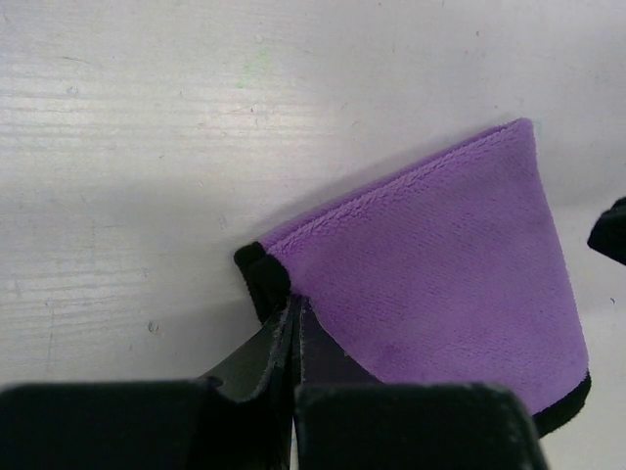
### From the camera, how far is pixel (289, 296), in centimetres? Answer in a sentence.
Pixel (289, 296) has a depth from the camera of 14.3 cm.

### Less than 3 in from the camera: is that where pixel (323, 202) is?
No.

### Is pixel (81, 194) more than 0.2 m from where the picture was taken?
No.

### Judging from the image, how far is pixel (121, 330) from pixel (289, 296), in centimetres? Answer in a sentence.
Measured point to point, pixel (121, 330) and pixel (289, 296) are 6.3 cm apart.

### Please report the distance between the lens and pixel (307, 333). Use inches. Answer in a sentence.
The depth of pixel (307, 333) is 4.0 in.

